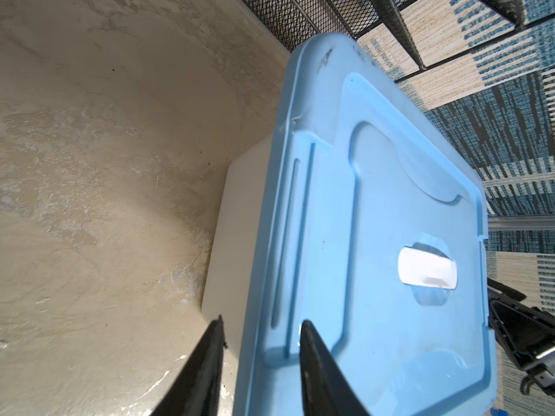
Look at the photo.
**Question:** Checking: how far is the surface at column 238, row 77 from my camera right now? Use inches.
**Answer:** Approximately 12.4 inches.

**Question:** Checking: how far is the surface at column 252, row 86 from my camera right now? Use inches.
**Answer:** Approximately 12.9 inches.

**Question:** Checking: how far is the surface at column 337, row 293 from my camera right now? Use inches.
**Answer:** Approximately 5.1 inches.

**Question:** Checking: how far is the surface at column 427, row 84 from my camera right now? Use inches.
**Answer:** Approximately 16.9 inches.

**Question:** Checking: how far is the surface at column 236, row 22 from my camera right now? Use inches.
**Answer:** Approximately 12.5 inches.

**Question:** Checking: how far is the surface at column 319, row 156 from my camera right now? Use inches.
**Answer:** Approximately 4.9 inches.

